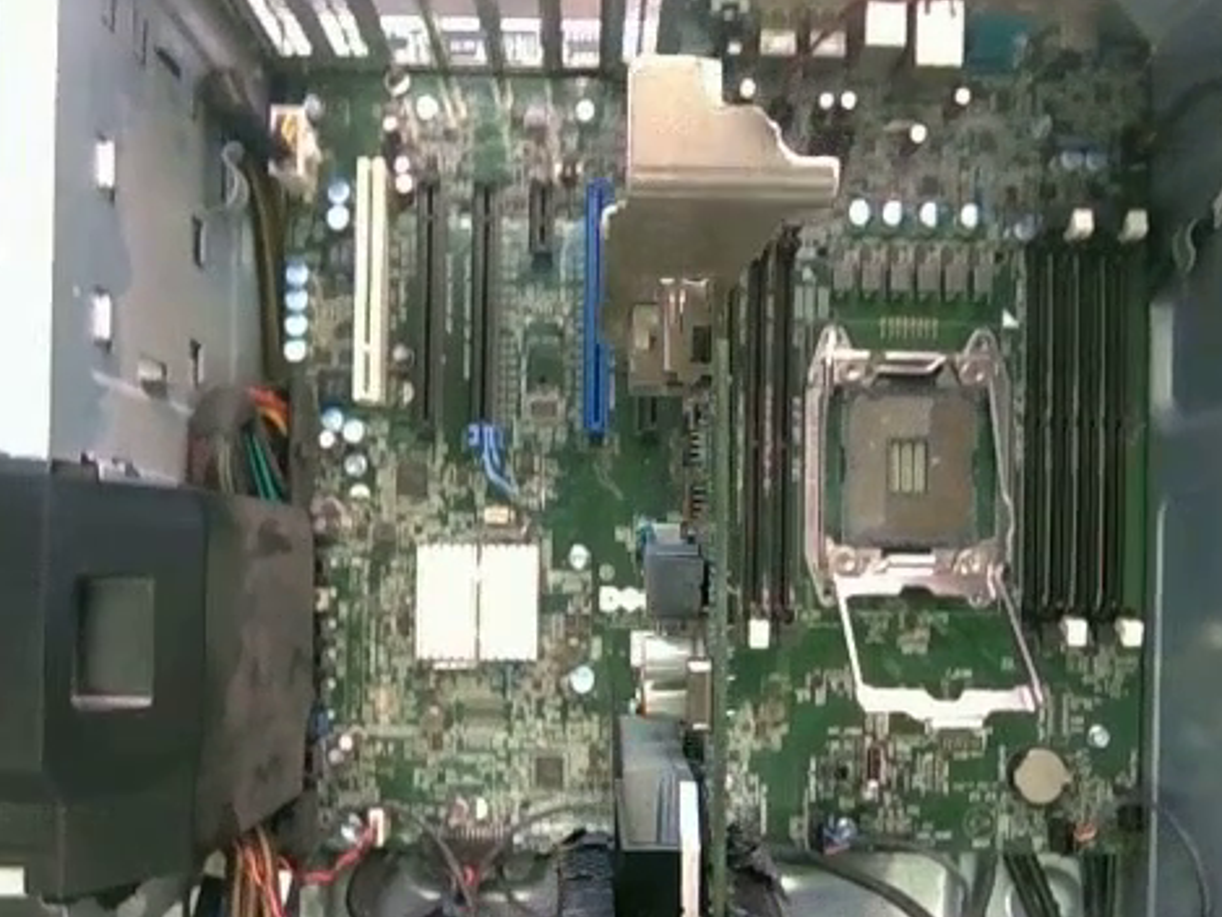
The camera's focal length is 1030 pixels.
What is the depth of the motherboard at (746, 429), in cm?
38.0
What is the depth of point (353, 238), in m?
0.374
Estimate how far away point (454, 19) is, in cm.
34.2
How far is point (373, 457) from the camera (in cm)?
37.5
